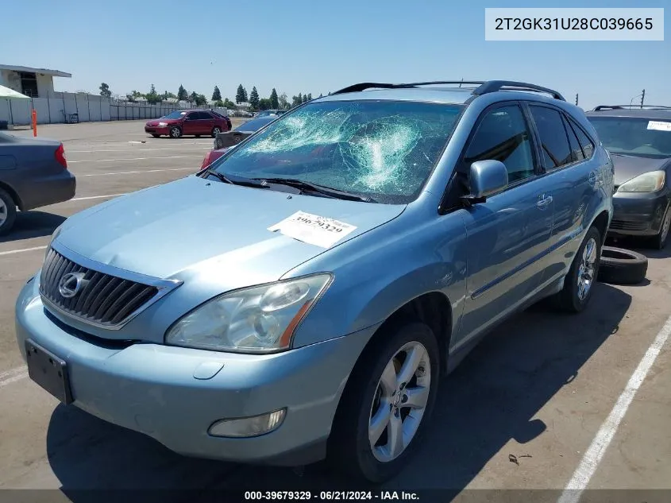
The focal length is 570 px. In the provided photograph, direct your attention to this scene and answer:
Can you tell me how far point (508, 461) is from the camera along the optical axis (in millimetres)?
2885

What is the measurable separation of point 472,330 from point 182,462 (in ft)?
5.52

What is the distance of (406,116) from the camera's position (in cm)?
342

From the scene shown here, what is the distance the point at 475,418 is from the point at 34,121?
2651 cm

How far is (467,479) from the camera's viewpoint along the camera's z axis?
2.74m

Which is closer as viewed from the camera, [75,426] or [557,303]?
[75,426]

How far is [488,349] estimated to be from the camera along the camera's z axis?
421 centimetres

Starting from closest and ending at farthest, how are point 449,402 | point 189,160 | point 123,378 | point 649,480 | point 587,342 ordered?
point 123,378 < point 649,480 < point 449,402 < point 587,342 < point 189,160

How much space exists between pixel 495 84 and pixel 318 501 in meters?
2.73

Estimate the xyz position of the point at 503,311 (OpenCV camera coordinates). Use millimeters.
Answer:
(1039, 369, 3549)

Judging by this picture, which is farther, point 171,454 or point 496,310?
point 496,310

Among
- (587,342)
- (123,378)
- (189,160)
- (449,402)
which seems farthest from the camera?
(189,160)

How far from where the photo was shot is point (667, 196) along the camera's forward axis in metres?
7.00

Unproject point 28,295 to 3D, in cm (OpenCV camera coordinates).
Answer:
(-148, 21, 277)

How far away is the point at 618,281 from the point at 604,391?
8.35 ft

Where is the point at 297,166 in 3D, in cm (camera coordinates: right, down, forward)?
(-22, -50, 335)

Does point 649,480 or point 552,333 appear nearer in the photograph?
point 649,480

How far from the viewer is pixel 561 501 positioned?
8.62 ft

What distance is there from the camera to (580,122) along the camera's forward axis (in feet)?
15.7

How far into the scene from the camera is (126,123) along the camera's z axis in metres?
43.6

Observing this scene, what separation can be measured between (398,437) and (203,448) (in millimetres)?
975

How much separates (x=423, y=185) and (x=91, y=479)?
2108mm

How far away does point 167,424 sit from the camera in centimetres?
209
